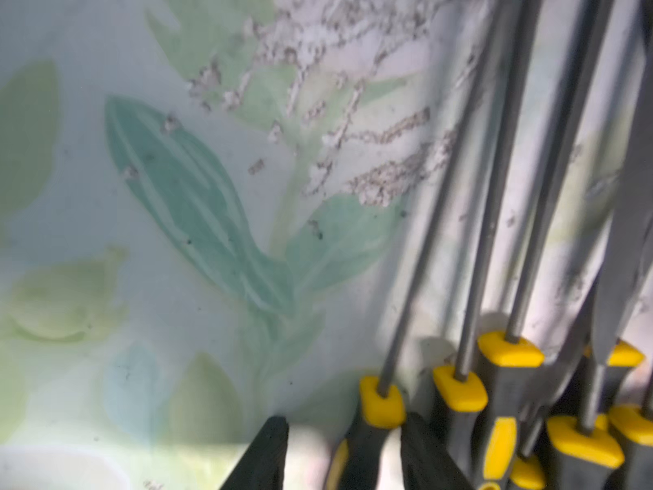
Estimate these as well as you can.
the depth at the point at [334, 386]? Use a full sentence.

The estimated depth of the point at [334, 386] from the camera is 8.8 cm.

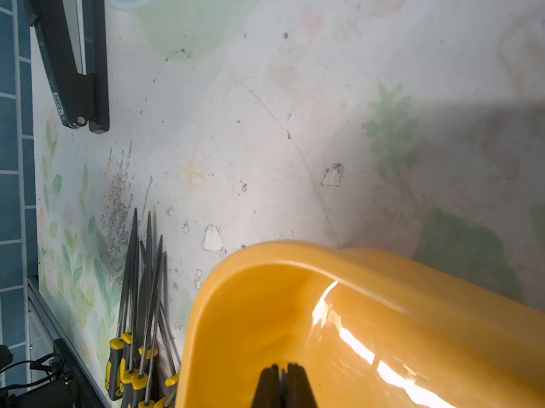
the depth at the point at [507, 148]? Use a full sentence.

The estimated depth of the point at [507, 148] from the camera is 9.5 cm.

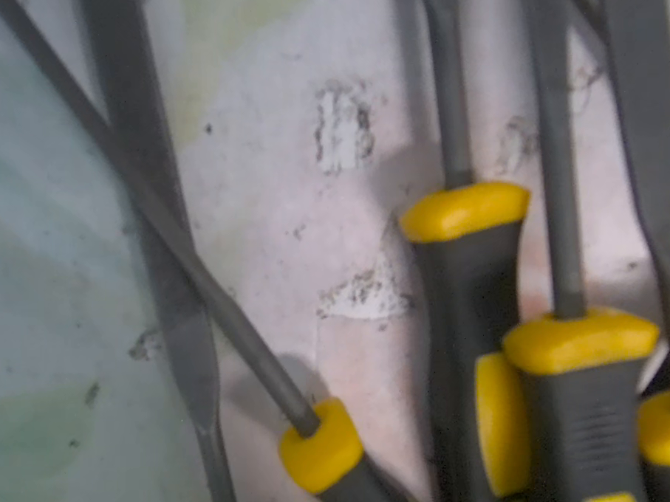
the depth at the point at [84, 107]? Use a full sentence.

The estimated depth of the point at [84, 107] from the camera is 6.5 cm.

